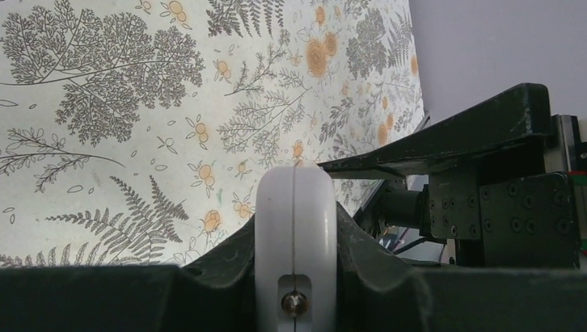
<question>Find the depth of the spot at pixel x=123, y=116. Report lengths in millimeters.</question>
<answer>That's 245 millimeters.</answer>
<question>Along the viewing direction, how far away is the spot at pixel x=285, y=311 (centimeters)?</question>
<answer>Around 7.0 centimeters.</answer>
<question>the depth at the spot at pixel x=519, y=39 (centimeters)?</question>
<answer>The camera is 62.3 centimeters from the spot at pixel x=519, y=39.</answer>
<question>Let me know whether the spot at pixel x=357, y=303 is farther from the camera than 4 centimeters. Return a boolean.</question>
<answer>true</answer>
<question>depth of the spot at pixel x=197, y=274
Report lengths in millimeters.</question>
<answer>Looks like 73 millimeters.</answer>
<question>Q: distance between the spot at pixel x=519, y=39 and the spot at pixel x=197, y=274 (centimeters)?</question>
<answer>My estimate is 75.1 centimeters.</answer>
